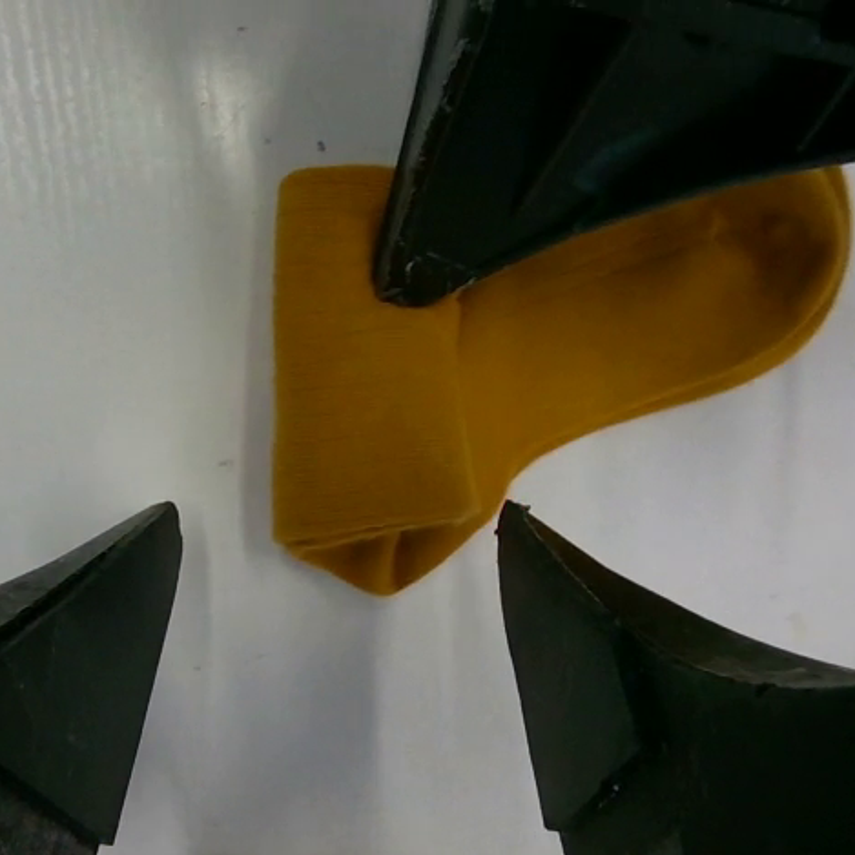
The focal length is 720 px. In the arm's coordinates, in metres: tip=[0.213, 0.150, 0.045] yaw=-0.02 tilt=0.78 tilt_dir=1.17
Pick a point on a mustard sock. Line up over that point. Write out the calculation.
Mustard sock: at (412, 411)
Where the gripper would land: (327, 515)
Offset right in the picture: about 0.022 m
Offset up in the picture: about 0.021 m
Picture right, in the arm's axes = (cos(yaw), sin(yaw)) = (cos(-0.02), sin(-0.02)) = (1.000, -0.020)
Picture up, in the arm's axes = (-sin(yaw), cos(yaw)) = (0.020, 1.000)
Move = offset right * picture right + offset up * picture up = 0.022 * (1.000, -0.020) + 0.021 * (0.020, 1.000) = (0.022, 0.021) m
New position = tip + move = (0.213, 0.150) + (0.022, 0.021) = (0.235, 0.171) m
Length of the move = sqrt(0.022^2 + 0.021^2) = 0.030 m
Already lined up (within 0.02 m)? 0.030 >= 0.02, so no
